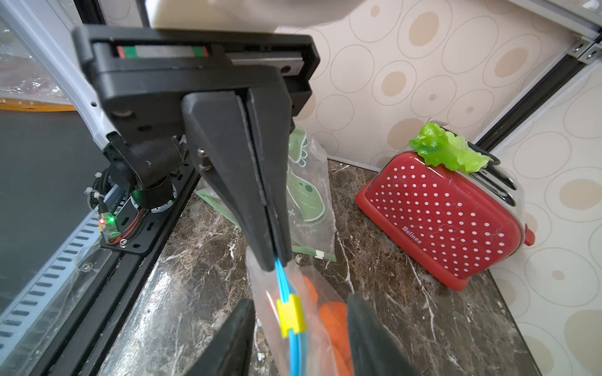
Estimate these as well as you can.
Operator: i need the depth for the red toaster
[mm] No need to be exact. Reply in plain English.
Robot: The red toaster sits about 379 mm away.
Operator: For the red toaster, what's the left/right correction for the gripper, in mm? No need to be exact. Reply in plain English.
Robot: It comes to 264 mm right.
